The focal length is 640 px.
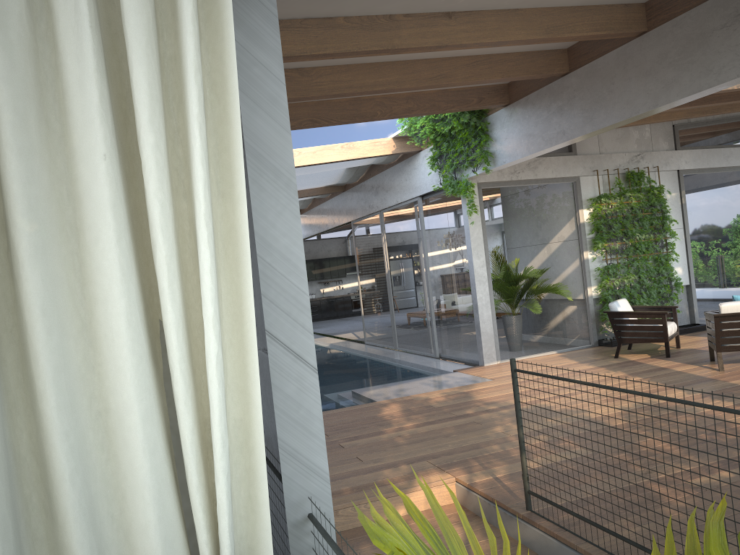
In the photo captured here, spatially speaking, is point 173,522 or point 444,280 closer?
point 173,522

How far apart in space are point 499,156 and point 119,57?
710 cm

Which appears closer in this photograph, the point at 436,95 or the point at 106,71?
the point at 106,71

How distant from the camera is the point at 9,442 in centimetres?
144

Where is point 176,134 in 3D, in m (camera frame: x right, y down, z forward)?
(-0.50, -0.37, 1.67)

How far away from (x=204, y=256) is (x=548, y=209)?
28.9 ft

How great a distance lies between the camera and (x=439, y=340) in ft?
35.4

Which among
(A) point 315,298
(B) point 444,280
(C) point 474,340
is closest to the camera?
(C) point 474,340

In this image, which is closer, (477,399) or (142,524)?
(142,524)

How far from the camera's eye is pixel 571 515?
368 cm

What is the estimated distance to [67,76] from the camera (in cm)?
152

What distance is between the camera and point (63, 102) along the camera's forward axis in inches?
60.9

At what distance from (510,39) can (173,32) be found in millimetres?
4250

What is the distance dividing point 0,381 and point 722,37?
556cm

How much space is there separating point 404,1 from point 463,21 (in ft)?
2.16

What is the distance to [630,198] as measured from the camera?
397 inches

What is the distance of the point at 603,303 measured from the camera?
1012 cm

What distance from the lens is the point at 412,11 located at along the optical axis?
499cm

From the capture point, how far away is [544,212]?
9.75m

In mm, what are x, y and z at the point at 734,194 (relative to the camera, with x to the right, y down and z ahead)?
(6292, -1428, 11061)

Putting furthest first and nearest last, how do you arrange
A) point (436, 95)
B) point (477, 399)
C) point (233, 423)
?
point (436, 95)
point (477, 399)
point (233, 423)

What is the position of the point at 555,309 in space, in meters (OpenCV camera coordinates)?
(2.82, 0.49, 9.75)

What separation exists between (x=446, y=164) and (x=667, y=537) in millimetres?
8718
